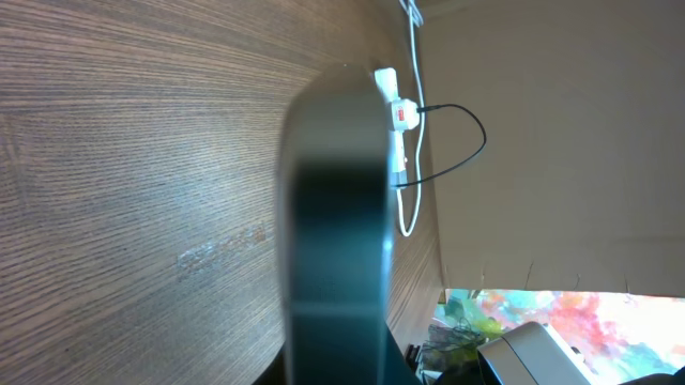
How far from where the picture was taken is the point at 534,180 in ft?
2.783

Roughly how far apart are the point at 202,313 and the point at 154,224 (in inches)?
2.77

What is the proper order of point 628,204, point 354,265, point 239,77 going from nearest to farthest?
point 354,265 < point 239,77 < point 628,204

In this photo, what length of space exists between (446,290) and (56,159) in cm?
101.3

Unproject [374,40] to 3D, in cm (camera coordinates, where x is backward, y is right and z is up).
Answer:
(-58.1, 5.2, 25.8)

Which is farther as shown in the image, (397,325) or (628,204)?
(628,204)

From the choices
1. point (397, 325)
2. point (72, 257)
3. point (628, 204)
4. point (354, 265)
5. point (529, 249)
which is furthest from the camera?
point (529, 249)

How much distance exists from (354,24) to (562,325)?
250.3 centimetres

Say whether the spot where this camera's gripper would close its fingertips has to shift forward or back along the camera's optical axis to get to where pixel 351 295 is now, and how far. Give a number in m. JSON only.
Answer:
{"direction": "back", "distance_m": 0.042}

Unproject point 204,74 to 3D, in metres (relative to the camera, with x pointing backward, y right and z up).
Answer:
(-0.246, -0.098, 0.085)

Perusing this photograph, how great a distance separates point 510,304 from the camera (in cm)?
235.9

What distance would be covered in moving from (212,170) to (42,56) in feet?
0.360

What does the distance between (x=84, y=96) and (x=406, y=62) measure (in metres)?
0.693

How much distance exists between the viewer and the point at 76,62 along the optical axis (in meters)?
0.172

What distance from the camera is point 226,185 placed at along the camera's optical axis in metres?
0.258

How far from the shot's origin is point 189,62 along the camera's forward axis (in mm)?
235

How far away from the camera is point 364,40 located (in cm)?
54.3

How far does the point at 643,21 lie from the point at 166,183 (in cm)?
95.0

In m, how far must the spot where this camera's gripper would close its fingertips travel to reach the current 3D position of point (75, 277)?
0.145

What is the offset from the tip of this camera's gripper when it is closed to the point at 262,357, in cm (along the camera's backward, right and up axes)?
(-18.5, -6.4, -10.0)

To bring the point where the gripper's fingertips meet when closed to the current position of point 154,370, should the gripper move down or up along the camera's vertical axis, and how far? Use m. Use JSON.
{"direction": "down", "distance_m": 0.068}

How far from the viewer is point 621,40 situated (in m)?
0.728

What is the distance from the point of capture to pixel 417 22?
2.795ft

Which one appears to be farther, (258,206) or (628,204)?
(628,204)

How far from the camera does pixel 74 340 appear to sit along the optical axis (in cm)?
16.3

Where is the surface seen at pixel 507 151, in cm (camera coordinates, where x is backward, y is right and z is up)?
(-85.9, 40.9, 10.5)

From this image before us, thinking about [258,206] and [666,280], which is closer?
[258,206]
